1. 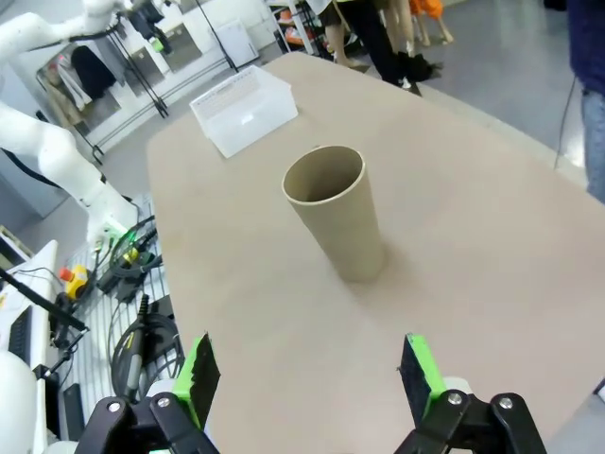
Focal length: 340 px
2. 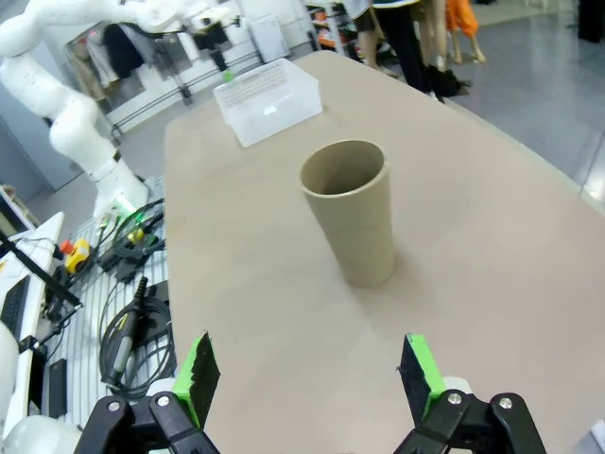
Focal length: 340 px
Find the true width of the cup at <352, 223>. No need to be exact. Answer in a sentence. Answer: That'd be about 7 cm.
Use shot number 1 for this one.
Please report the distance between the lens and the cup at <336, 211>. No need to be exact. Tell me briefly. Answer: Somewhere near 32 cm.
